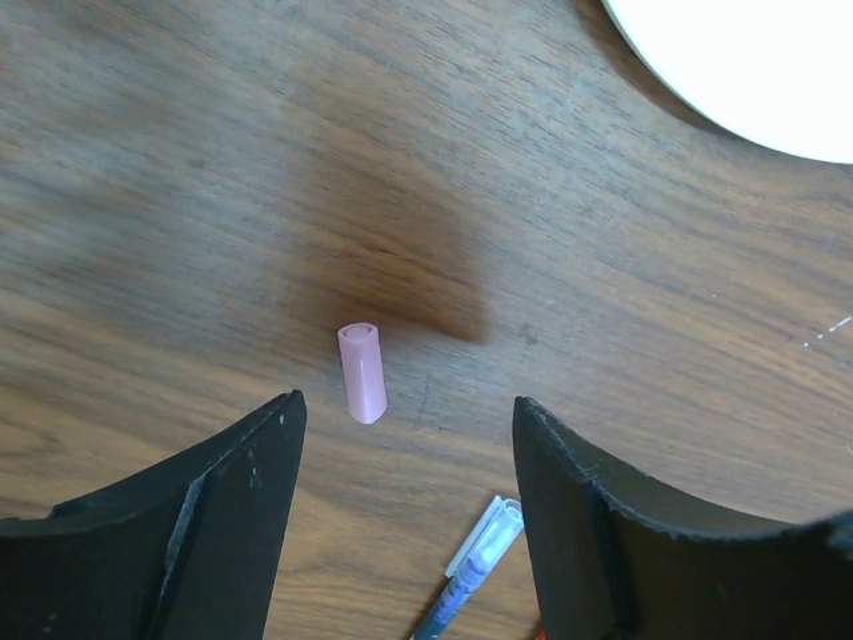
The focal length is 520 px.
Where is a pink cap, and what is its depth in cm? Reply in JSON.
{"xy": [356, 339], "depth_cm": 15.8}
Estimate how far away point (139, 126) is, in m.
0.134
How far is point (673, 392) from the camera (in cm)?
18.9
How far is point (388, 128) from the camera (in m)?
0.141
